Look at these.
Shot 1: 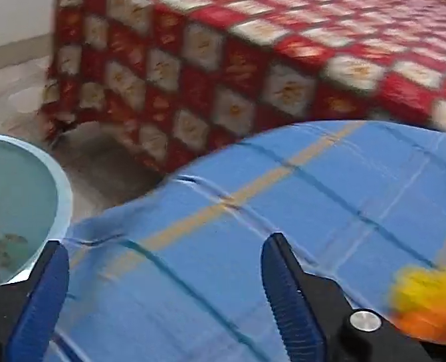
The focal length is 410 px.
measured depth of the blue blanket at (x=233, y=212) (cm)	29.8
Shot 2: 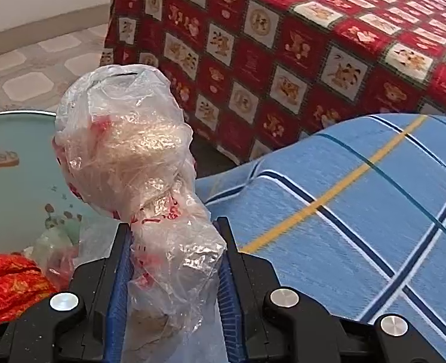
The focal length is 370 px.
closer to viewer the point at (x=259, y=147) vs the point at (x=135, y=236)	point at (x=135, y=236)
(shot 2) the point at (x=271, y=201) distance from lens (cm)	24.8
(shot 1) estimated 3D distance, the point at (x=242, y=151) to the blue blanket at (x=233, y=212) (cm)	8.4
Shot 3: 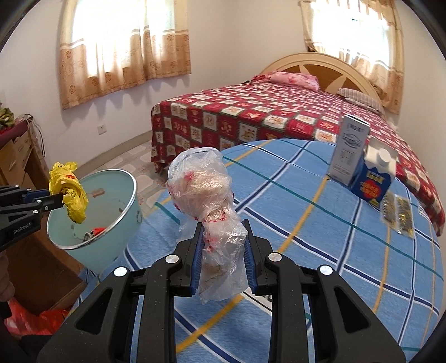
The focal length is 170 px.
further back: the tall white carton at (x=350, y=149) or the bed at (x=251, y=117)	bed
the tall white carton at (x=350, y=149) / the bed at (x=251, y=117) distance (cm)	43.4
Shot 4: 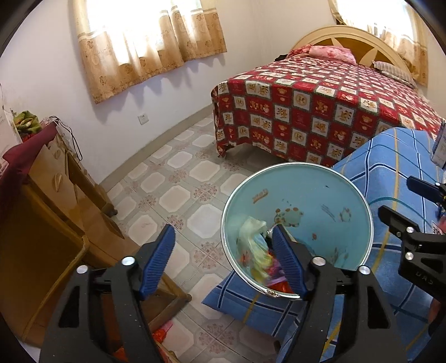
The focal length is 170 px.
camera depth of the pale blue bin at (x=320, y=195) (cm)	28.9
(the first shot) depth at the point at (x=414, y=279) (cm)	25.0
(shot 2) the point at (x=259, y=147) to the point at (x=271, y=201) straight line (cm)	61.8
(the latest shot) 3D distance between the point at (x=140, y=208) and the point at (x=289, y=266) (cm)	119.9
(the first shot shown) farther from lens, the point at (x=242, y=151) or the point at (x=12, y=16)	point at (x=12, y=16)
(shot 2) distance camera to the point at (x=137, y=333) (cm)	10.2
